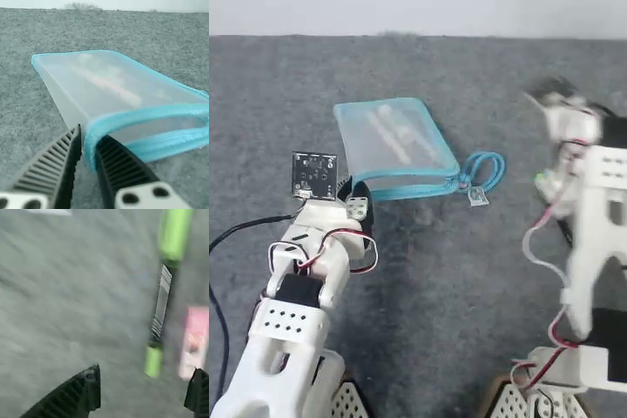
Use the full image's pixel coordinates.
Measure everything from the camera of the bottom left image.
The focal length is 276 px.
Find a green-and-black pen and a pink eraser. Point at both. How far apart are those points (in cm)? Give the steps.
Green-and-black pen: pixel (161, 301), depth ≈ 21.9 cm
Pink eraser: pixel (194, 340), depth ≈ 21.5 cm
Offset across the image ≈ 4.0 cm
Depth offset = 21.9 - 21.5 = 0.4 cm
Distance = √(offset across the image² + depth offset²) = √(4.0² + 0.4²) = 4.0 cm
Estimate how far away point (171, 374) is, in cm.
24.1
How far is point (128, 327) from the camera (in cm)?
22.5
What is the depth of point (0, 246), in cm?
20.2
